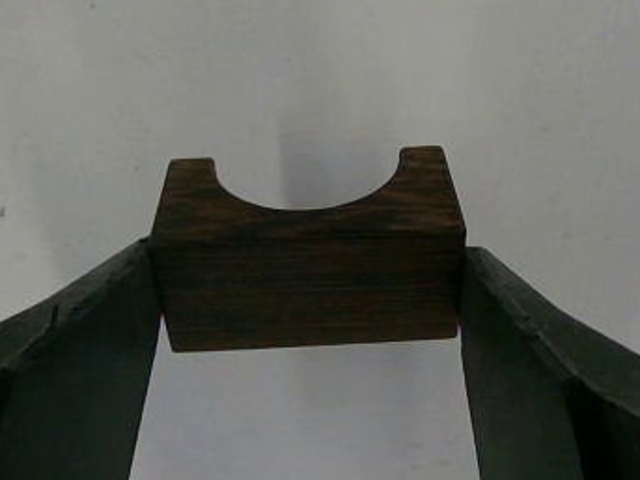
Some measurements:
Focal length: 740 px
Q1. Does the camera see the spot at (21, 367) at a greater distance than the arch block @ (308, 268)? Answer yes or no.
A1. no

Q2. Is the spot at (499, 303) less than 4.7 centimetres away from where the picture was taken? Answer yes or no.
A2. no

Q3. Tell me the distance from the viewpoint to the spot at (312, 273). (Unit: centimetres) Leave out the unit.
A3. 14.1

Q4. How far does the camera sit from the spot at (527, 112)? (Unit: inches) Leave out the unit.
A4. 9.0

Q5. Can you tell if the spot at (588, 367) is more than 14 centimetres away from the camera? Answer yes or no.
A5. no

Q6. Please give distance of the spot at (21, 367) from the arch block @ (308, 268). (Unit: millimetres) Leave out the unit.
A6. 64

